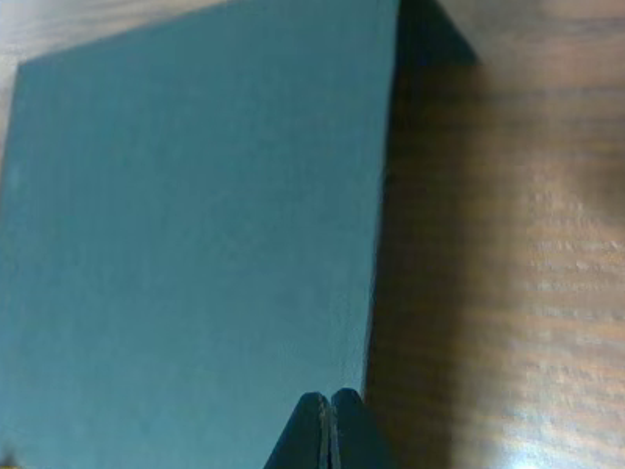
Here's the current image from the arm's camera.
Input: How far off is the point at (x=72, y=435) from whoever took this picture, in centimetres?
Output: 18.3 cm
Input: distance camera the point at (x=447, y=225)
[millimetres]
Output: 202 mm
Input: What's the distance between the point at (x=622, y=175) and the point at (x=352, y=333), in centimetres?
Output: 11.4 cm
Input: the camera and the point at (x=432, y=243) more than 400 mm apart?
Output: No
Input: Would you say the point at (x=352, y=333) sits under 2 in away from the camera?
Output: No
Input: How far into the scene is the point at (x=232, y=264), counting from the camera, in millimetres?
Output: 153 mm
